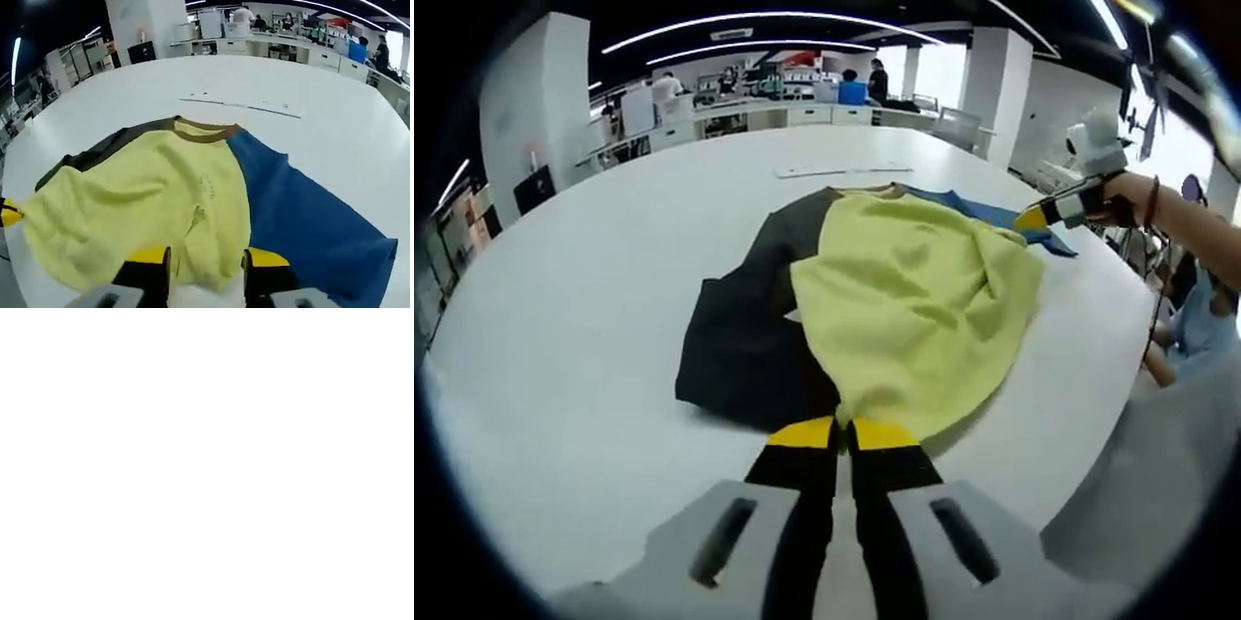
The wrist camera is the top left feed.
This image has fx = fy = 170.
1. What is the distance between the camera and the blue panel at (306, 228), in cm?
~15.2 centimeters
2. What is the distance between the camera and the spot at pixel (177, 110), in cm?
~39.2 centimeters
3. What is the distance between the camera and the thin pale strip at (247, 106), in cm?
~36.8 centimeters
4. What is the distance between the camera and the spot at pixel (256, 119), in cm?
~32.7 centimeters
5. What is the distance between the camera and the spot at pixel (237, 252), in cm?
~14.4 centimeters
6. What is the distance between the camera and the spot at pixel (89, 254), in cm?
~15.3 centimeters
